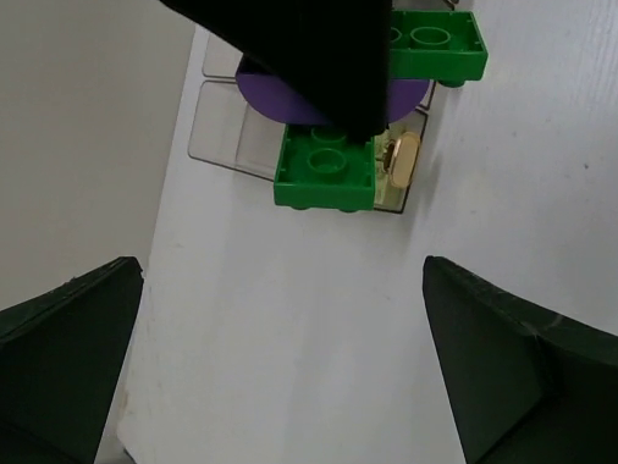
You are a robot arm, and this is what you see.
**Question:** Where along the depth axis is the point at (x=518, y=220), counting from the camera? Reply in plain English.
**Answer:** Looks like 31.0 centimetres.

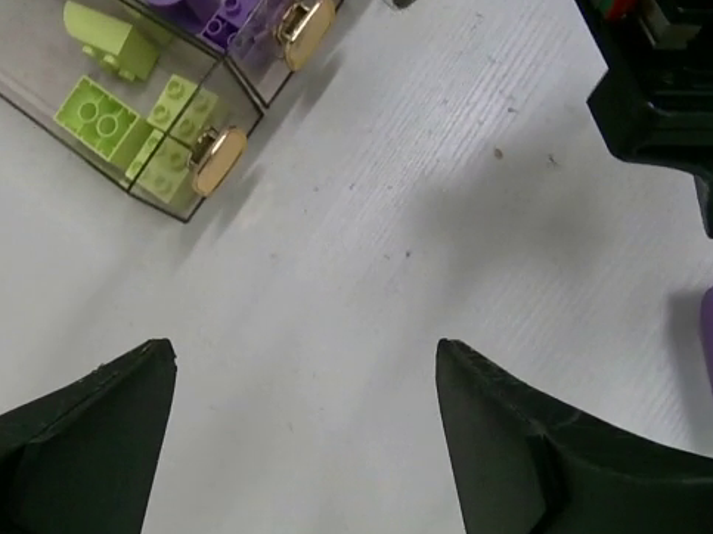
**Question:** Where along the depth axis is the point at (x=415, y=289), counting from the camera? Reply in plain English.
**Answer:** Looks like 30.5 centimetres.

